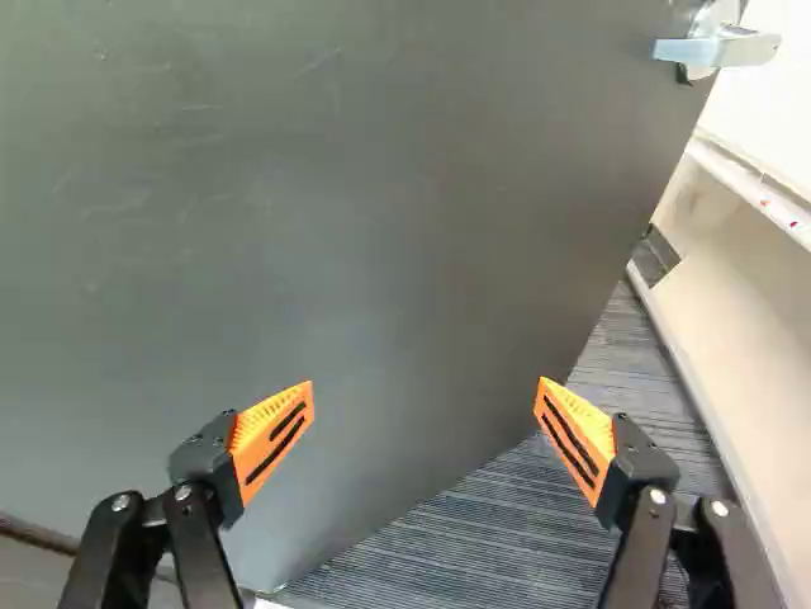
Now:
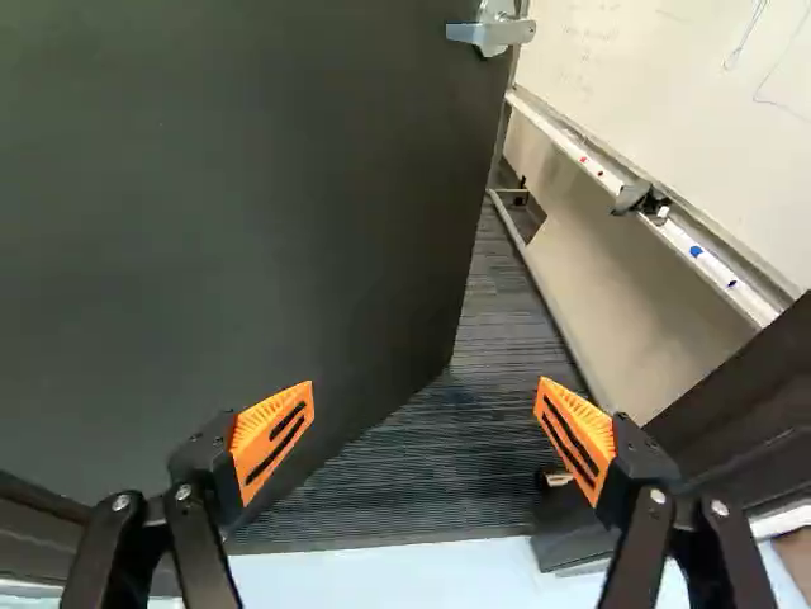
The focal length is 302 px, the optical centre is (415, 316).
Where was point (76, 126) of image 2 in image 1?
[175, 195]
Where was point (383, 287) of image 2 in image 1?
[494, 355]
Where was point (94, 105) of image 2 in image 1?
[199, 169]
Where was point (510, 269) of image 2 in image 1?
[623, 317]
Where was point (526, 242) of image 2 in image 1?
[649, 285]
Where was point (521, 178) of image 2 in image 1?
hidden
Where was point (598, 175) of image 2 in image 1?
[790, 225]
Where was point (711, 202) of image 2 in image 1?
out of view
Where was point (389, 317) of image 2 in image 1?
[493, 385]
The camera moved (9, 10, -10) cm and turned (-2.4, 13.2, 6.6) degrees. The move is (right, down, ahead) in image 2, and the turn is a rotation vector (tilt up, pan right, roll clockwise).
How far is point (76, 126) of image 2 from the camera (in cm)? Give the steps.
Same point in image 1: (175, 195)
Lens distortion: too large to triangulate
Estimated depth ~ 25.1 cm
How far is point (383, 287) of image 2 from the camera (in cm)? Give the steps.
Same point in image 1: (494, 355)
Lens distortion: small
Corrected for the turn = (494, 355) rotated by (2.4, -13.2, -6.6) degrees = (426, 336)
Parallax in y = 336 - 287 = 49 px
Pixels from centre = 336 - 316 = 20 px
Depth = (focal length * move down - pixels from centre * move ahead) / parallax = (302 * 10 - 20 * (-10)) / 49 = (3020 - (-200)) / 49 = 3220 / 49 = 65.7 cm
